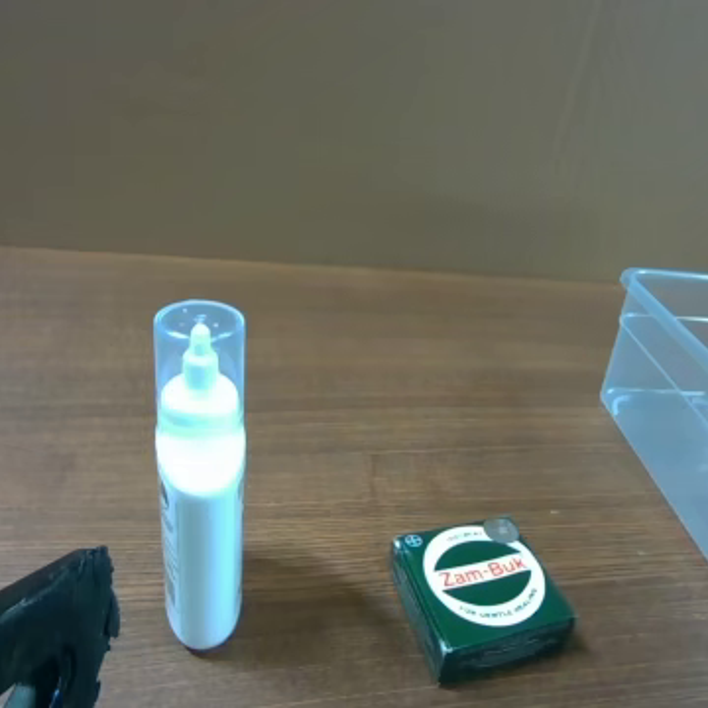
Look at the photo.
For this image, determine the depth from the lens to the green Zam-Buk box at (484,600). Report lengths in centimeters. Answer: About 27 centimeters from the camera.
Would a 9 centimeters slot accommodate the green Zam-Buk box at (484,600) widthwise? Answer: yes
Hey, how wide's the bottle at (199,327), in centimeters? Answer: roughly 3 centimeters
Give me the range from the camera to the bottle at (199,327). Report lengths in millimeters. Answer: Depth: 206 millimeters.
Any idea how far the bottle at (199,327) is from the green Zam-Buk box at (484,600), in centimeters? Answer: That's roughly 17 centimeters.
